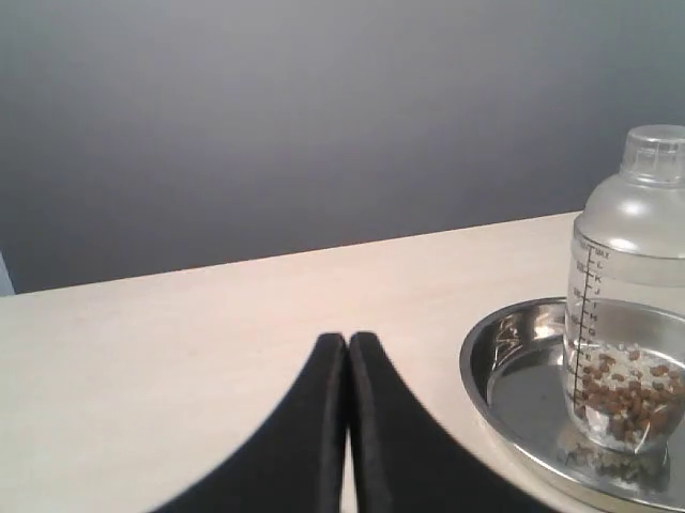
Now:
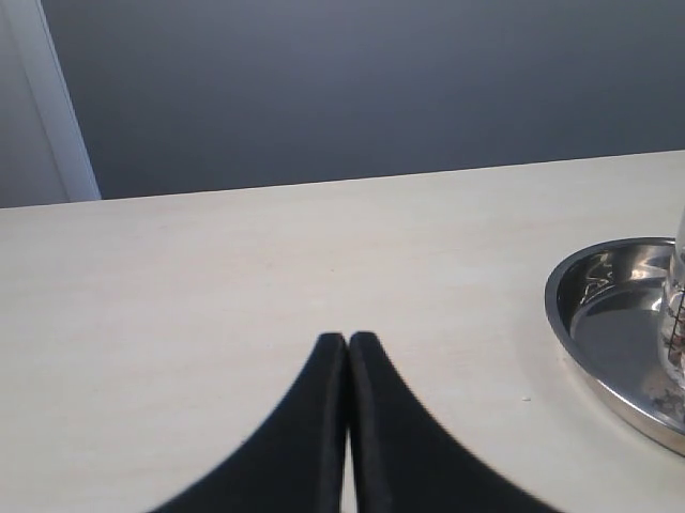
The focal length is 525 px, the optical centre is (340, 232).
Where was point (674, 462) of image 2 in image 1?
out of view
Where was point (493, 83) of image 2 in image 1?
[403, 158]
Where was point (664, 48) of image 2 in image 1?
[547, 121]
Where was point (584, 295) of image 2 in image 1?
[495, 358]
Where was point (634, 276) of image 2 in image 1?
[538, 335]
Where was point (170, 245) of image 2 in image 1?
[83, 341]
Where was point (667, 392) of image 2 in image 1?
[578, 445]
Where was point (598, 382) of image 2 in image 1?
[514, 445]
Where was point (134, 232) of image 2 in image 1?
[43, 330]
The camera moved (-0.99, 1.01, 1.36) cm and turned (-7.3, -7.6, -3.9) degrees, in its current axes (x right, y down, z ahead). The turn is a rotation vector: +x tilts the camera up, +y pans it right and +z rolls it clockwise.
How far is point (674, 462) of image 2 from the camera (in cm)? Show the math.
Same point in image 1: out of view, so can't triangulate
Depth ~ 31.5 cm
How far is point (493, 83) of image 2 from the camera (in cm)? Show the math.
Same point in image 1: (403, 158)
Lens distortion: small
Corrected for the turn = (403, 158) rotated by (7.3, 7.6, 3.9) degrees = (486, 92)
Parallax in y = 92 - 83 = 9 px, too small to triangulate
Depth ~ 97.7 cm
